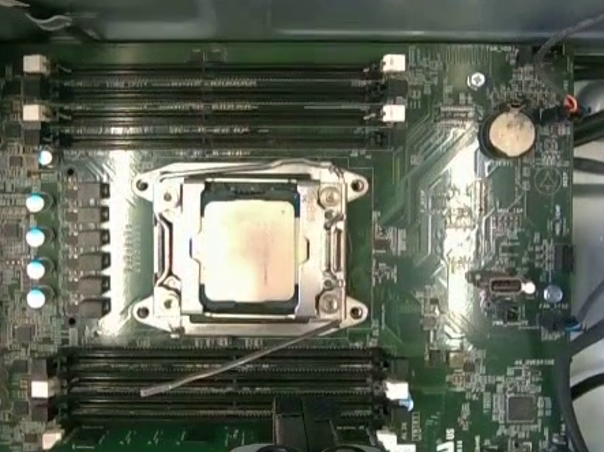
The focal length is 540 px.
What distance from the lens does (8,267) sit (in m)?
0.233

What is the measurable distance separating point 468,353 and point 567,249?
63 mm

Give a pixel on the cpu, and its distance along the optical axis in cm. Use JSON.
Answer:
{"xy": [248, 247], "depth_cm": 23.2}

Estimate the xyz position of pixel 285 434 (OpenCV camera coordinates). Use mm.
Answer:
(-4, 51, 131)

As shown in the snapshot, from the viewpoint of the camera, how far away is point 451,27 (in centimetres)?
22.7

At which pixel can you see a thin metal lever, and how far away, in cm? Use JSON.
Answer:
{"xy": [232, 366], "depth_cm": 23.9}

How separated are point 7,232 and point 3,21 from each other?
9.0 cm

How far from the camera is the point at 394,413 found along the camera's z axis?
229mm

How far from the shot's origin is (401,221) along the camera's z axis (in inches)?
9.59

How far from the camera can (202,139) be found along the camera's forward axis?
23.5 centimetres

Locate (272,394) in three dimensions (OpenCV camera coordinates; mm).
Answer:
(-13, 74, 240)

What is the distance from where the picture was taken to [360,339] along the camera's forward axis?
9.64 inches

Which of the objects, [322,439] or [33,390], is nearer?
[322,439]

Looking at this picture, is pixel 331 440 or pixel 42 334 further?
pixel 42 334

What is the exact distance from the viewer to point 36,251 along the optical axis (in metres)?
0.233

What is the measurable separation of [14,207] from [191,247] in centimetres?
8.2

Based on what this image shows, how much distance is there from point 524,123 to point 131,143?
0.172 meters

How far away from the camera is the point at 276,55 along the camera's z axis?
23.5 cm

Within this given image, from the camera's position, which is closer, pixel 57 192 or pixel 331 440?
pixel 331 440
